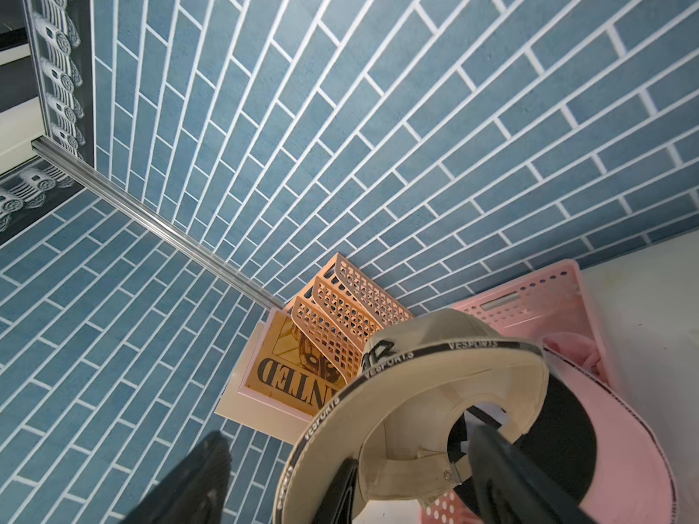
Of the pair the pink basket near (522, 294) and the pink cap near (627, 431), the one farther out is the pink basket.
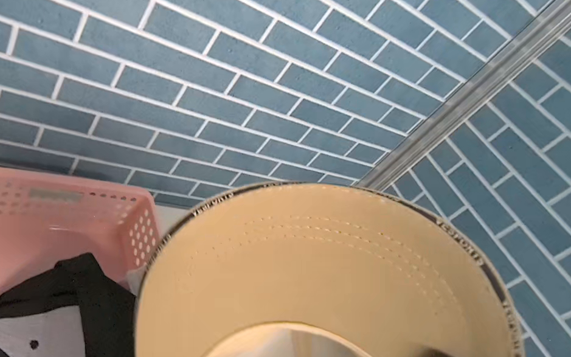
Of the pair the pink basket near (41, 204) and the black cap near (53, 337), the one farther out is the pink basket.
